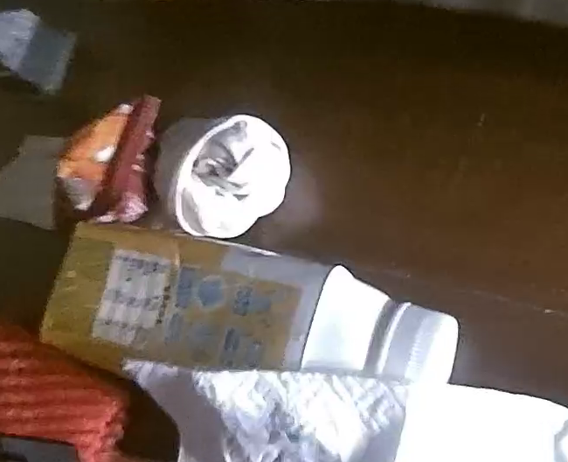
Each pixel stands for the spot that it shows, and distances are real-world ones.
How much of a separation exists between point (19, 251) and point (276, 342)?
0.520 feet

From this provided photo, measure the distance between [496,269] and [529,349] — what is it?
0.093ft

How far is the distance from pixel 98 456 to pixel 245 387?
0.09m

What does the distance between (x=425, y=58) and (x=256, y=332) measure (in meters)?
0.12

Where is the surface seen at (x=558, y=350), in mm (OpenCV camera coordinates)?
(88, 36, 193)

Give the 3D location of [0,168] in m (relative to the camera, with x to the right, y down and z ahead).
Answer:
(-0.140, -0.037, 0.300)

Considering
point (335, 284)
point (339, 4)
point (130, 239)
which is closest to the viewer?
point (335, 284)

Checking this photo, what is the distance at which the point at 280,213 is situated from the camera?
239mm

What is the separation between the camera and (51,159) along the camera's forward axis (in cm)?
28.5

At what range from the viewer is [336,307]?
0.18 metres

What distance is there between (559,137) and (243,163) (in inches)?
4.29

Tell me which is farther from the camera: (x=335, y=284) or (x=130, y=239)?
(x=130, y=239)

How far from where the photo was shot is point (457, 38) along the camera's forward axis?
0.754 ft

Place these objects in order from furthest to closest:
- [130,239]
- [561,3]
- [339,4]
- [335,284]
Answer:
[339,4]
[130,239]
[335,284]
[561,3]

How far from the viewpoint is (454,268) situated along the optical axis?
0.21m

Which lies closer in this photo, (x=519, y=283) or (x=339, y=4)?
(x=519, y=283)

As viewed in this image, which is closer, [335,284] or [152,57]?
[335,284]

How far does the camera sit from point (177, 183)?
227 millimetres

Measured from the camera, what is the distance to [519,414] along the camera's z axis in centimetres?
18.4

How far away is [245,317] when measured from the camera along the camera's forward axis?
0.19 meters

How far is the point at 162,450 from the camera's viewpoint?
0.24 meters

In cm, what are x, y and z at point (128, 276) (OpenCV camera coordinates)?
(-5.1, 1.4, 21.0)

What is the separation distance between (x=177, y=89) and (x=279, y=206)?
0.239 feet
